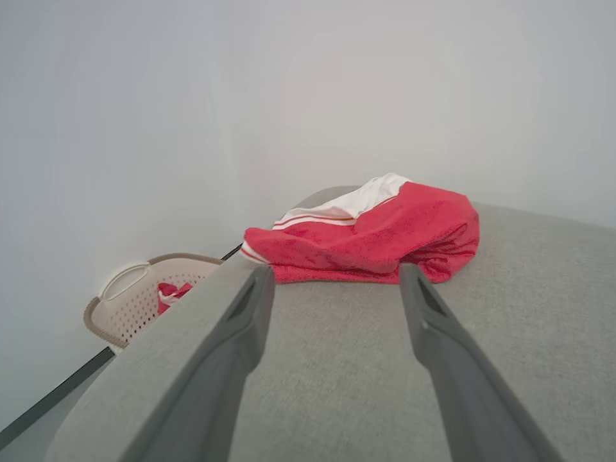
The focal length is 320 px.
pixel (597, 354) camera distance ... 0.195 meters
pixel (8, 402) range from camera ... 0.563 meters
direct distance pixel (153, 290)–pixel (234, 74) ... 0.500 meters
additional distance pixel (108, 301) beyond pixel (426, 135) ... 0.088 meters
